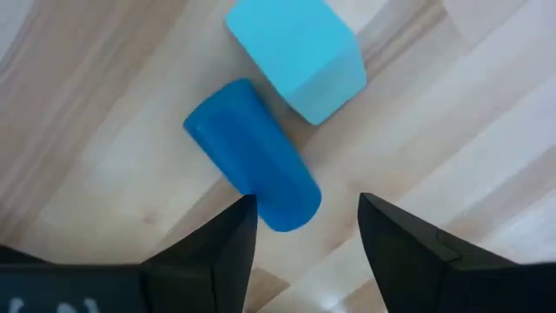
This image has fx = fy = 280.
Please report the up or down distance, in the wrist camera image, between the gripper's pointing line and the blue block at x=230, y=125. Answer: Up: 3.1 cm.
Please report the up or down distance, in the wrist camera image, between the gripper's pointing line and the light cyan block at x=298, y=40. Answer: Up: 5.9 cm.
How far ahead along the tool axis is the light cyan block at x=298, y=40 from the TCP? Answer: Approx. 0.8 cm.
What is the distance between the camera and the blue block at x=230, y=125? Answer: Approx. 10.1 cm.
Which way is the blue block at x=230, y=125, left or right of the gripper jaws? Answer: Left.
